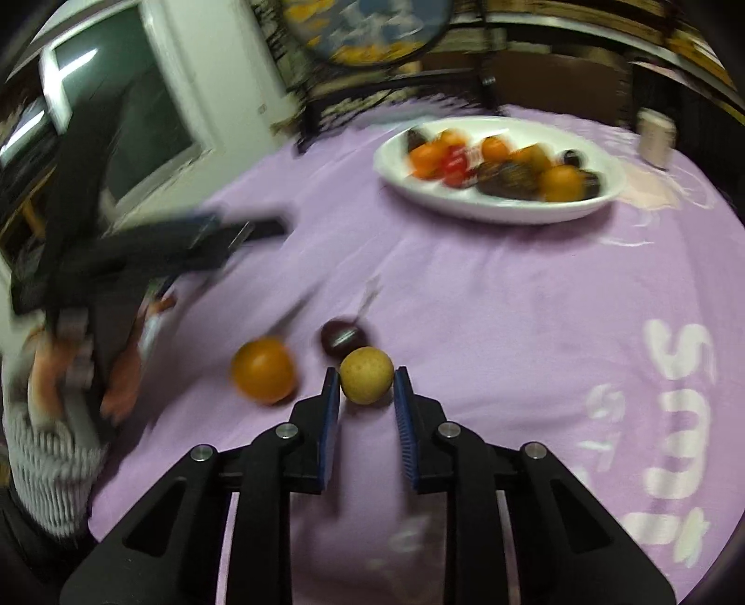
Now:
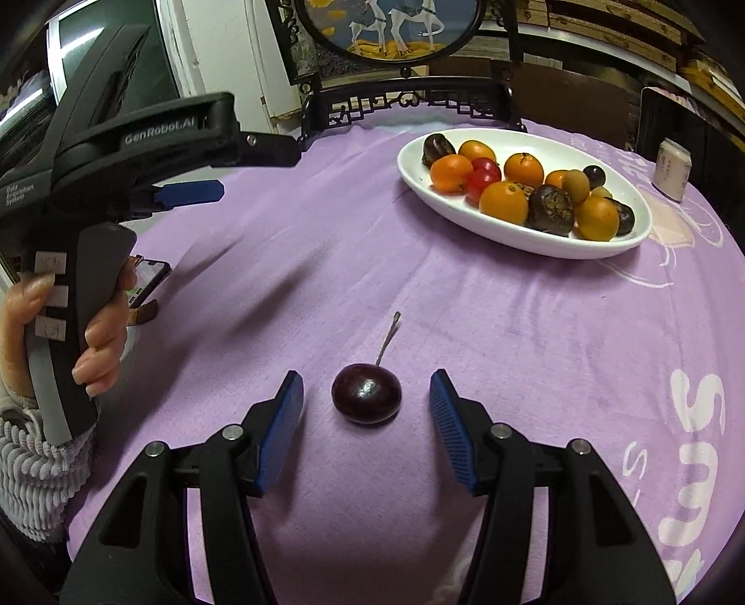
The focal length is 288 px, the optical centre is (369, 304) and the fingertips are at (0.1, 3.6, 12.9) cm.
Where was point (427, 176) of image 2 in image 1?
[405, 166]
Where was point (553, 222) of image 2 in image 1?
[516, 192]
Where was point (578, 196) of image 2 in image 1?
[538, 166]
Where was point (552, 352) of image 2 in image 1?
[518, 304]
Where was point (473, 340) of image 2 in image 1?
[442, 298]
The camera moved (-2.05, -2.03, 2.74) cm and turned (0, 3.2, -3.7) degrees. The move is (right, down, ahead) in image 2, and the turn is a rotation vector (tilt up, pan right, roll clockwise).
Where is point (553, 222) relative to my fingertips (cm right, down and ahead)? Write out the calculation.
In image 1: (516, 192)
Lens distortion: too large to triangulate
Depth ≈ 16.4 cm
Right of the camera ≈ 12.8 cm
Down from the camera ≈ -5.7 cm
Offset = (right, down, depth) − fingertips = (12.8, -5.7, 16.4) − (0.1, 3.6, 12.9) = (12.7, -9.3, 3.5) cm
Would closing now pinch that exact spot? no
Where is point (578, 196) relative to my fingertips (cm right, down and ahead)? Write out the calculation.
In image 1: (538, 166)
Lens distortion: too large to triangulate
Depth ≈ 16.1 cm
Right of the camera ≈ 15.7 cm
Down from the camera ≈ -8.1 cm
Offset = (right, down, depth) − fingertips = (15.7, -8.1, 16.1) − (0.1, 3.6, 12.9) = (15.6, -11.7, 3.2) cm
Would closing now pinch that exact spot? no
